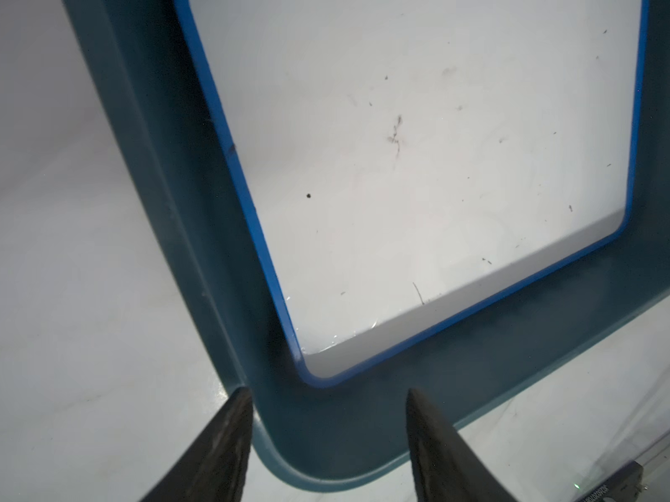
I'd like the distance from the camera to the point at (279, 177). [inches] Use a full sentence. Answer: The depth of the point at (279, 177) is 5.4in.
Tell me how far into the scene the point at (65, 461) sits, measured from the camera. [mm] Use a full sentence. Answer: Along the camera's viewing axis, the point at (65, 461) is 154mm out.
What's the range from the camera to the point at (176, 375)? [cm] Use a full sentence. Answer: In camera coordinates, the point at (176, 375) has a depth of 16.2cm.
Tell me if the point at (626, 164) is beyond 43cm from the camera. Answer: Nope
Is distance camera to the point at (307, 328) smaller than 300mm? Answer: Yep
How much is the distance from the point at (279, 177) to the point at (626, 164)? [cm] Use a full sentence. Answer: The point at (279, 177) and the point at (626, 164) sit about 26.9cm from each other.
